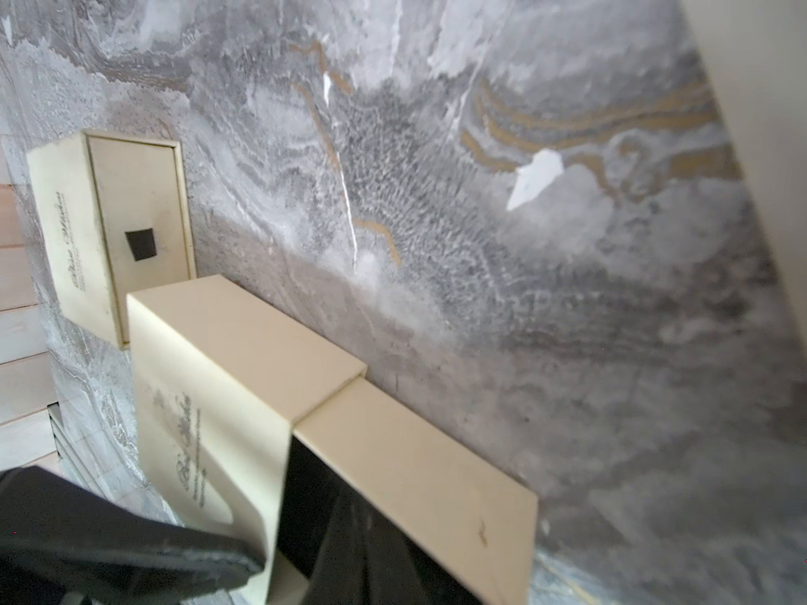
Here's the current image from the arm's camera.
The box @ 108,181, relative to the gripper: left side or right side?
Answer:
Left for the box @ 108,181.
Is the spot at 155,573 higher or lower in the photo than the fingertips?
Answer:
In the photo, the spot at 155,573 appears lower than the fingertips.
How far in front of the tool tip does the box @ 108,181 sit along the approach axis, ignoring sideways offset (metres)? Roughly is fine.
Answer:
0.07 meters.
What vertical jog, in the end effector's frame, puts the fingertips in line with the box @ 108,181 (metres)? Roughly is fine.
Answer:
Move the gripper 0.07 meters up.
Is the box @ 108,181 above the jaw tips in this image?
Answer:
Yes.
